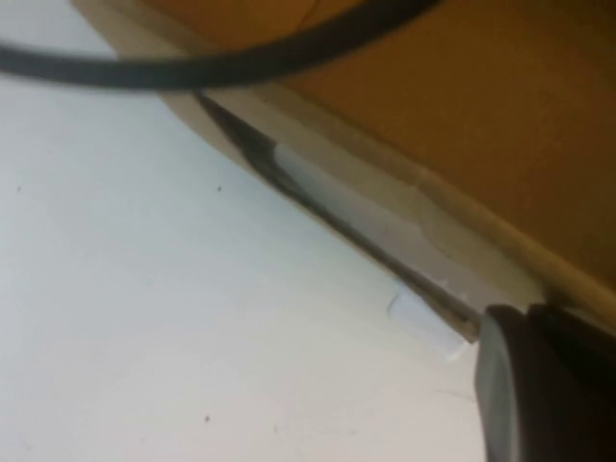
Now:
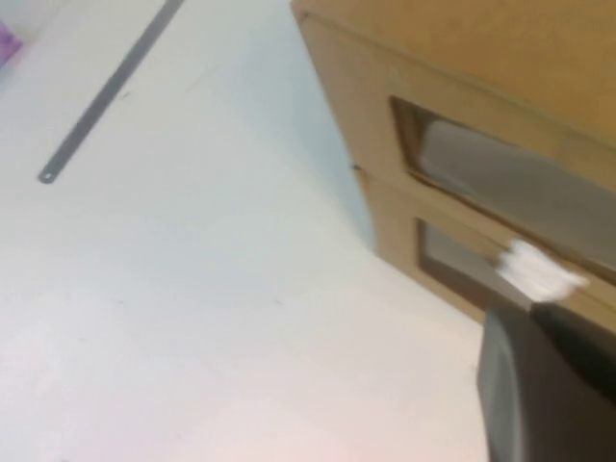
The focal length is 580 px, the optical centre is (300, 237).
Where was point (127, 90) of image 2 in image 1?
out of view
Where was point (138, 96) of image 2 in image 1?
out of view
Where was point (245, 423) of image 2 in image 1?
[184, 333]
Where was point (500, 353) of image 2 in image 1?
on the gripper
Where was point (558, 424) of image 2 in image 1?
on the gripper
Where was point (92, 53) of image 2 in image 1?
out of view
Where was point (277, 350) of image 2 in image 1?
[223, 248]
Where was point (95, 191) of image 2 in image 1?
out of view
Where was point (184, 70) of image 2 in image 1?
out of view
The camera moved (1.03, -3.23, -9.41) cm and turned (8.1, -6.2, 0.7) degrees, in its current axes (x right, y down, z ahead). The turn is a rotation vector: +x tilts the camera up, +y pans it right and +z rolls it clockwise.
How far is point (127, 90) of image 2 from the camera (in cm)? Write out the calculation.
Same point in image 1: out of view, so can't triangulate
Depth by eye ≈ 73.3 cm
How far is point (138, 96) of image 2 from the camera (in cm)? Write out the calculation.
Same point in image 1: out of view, so can't triangulate
Depth by eye ≈ 72.2 cm
